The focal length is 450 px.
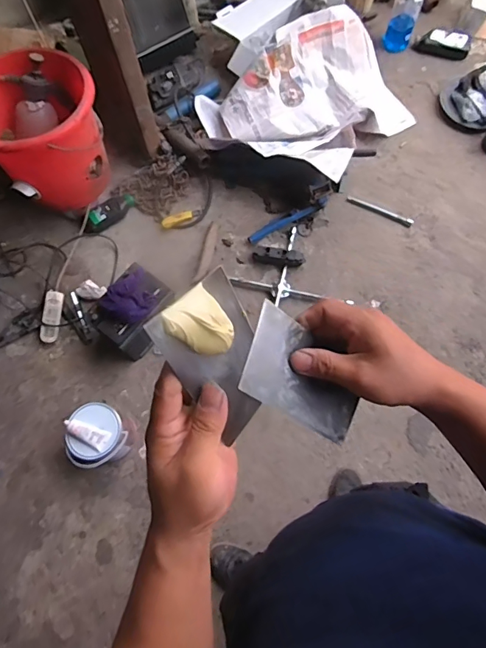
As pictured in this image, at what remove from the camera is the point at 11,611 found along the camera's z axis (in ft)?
4.14

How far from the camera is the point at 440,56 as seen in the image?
1936 mm

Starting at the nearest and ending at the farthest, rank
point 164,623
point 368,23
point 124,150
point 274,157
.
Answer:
point 164,623
point 274,157
point 124,150
point 368,23

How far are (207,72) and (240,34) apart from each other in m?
0.24

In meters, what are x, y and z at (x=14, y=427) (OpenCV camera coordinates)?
(-0.692, 0.314, 1.346)

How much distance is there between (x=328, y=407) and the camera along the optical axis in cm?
39.5

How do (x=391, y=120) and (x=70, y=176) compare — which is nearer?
(x=70, y=176)

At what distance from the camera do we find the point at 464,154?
174.2cm

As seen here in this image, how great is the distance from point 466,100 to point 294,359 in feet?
6.14

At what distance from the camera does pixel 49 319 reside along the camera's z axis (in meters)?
1.49

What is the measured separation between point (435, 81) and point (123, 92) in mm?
1357

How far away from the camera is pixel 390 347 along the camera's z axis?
348mm

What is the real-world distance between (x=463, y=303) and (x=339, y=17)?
1.19m

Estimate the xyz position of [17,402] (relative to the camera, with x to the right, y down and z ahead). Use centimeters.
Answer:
(-74.0, 25.7, 145.9)

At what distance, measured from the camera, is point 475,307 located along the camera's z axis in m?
1.53

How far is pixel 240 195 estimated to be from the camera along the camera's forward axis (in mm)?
1692

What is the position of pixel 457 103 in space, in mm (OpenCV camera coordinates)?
(852, -877, 1772)

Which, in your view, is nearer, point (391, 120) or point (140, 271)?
point (140, 271)

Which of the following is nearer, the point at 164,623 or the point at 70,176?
the point at 164,623

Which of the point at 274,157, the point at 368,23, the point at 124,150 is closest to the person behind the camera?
the point at 274,157

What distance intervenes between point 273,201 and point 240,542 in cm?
113.4

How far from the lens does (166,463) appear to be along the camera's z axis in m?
0.30

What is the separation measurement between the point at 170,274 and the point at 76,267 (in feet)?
1.11
